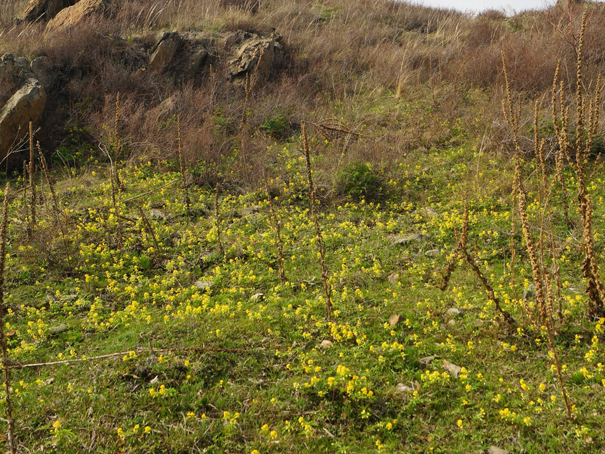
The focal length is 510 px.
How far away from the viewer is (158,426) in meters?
3.84

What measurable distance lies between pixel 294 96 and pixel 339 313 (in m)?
8.82

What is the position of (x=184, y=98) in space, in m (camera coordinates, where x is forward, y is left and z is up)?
(12.27, 2.81, 3.07)

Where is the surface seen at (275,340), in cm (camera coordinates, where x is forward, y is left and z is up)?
(487, 25, -109)

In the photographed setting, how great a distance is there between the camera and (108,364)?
4.57m

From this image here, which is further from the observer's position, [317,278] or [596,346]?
[317,278]

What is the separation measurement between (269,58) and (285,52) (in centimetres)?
101

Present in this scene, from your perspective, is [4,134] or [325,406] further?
[4,134]

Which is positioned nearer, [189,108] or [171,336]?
[171,336]

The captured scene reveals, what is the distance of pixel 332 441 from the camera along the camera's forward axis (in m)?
3.65

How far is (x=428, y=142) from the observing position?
1081 cm

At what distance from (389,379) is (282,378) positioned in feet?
2.97

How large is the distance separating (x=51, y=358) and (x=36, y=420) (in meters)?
1.01

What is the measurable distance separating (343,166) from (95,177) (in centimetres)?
473

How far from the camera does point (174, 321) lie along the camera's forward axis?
17.3ft

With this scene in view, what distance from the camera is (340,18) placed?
716 inches

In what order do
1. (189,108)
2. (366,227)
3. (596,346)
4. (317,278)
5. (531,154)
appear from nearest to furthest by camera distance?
(596,346) < (317,278) < (366,227) < (531,154) < (189,108)

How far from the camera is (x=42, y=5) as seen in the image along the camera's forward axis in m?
15.1

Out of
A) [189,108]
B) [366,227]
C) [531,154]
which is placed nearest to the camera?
[366,227]

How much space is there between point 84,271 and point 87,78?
737cm

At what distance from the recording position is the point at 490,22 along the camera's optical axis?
17364 mm

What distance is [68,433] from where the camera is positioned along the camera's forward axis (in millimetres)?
3564

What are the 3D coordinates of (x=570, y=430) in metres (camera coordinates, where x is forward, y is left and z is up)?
(3.47, -1.86, -1.41)
